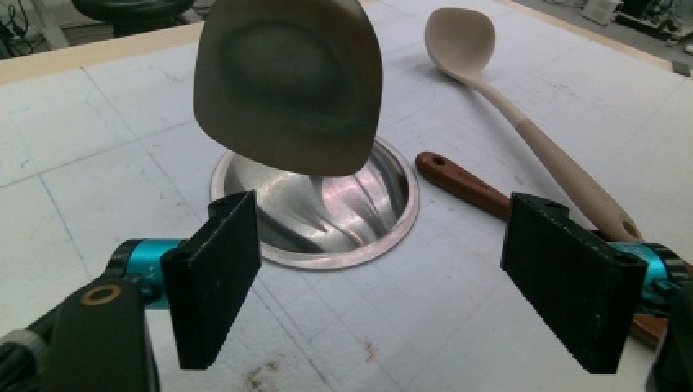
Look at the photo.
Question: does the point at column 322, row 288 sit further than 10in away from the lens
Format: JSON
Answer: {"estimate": false}

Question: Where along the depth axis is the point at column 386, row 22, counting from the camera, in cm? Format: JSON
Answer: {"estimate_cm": 48.0}

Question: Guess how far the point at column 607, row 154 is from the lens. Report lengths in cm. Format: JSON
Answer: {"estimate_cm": 32.6}

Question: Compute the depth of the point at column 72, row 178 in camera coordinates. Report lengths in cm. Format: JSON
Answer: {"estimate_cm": 23.8}

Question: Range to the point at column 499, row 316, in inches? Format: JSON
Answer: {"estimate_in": 8.0}

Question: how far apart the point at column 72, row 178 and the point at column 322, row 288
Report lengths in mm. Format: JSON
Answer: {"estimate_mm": 187}

